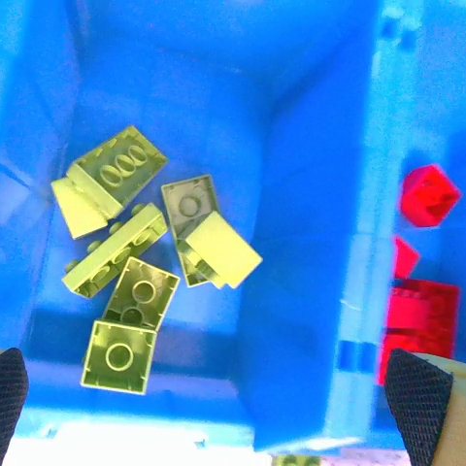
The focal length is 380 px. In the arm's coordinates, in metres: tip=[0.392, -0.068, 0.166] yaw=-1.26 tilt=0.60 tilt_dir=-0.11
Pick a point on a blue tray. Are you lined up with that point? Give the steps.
Blue tray: at (308, 104)
Spot straight below the gripper: (146, 307)
Error right in the picture ≈ 0.081 m
Error up in the picture ≈ 0.113 m
Picture right, in the arm's axes = (cos(yaw), sin(yaw)) = (cos(-1.26), sin(-1.26)) = (0.306, -0.952)
Picture up, in the arm's axes = (-sin(yaw), cos(yaw)) = (0.952, 0.306)
Move = error right * picture right + error up * picture up = 0.081 * (0.306, -0.952) + 0.113 * (0.952, 0.306) = (0.132, -0.043) m
Target = tip + move = (0.392, -0.068) + (0.132, -0.043) = (0.524, -0.111) m
Distance to move = sqrt(0.132^2 + (-0.043)^2) = 0.139 m
Lined up (within 0.02 m)? 0.139 >= 0.02, so no
